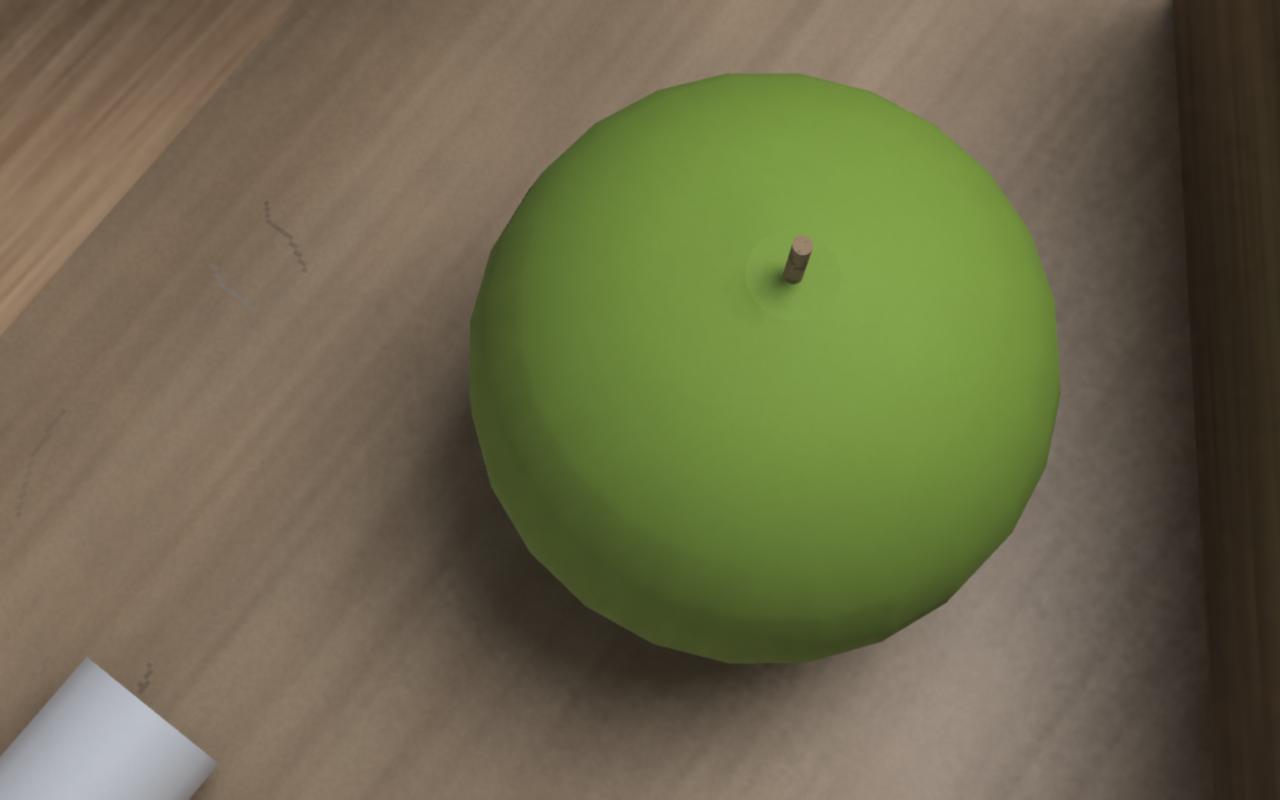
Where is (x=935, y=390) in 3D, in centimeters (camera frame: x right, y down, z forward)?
(3.7, -0.1, 25.7)

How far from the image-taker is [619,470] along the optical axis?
258 millimetres

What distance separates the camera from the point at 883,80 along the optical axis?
348 millimetres

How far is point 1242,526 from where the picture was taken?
0.307 m

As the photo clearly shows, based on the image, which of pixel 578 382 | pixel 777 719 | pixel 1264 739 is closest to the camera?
pixel 578 382

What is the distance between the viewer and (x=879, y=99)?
0.278m

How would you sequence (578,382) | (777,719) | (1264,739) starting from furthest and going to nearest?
1. (777,719)
2. (1264,739)
3. (578,382)

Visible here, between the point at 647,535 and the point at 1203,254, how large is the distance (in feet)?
0.398

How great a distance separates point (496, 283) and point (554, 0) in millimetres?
90

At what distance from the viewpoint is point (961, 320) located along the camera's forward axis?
0.259 meters

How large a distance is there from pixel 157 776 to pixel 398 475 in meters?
0.062

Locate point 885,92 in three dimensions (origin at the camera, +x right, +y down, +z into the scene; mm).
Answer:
(41, -52, 347)

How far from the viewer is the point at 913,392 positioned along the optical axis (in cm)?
25.5

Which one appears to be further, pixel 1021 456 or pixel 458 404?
pixel 458 404

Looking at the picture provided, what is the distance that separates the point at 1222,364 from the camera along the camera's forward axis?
0.319m

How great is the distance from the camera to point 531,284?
267 mm

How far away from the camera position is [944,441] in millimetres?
258

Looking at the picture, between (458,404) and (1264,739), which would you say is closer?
(1264,739)

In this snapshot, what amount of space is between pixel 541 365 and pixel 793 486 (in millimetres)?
36

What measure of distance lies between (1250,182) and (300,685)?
0.163 meters

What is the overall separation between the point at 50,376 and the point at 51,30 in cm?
6.1

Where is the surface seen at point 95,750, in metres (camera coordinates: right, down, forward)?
(-0.075, 0.049, 0.285)

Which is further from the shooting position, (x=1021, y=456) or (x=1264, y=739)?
(x=1264, y=739)
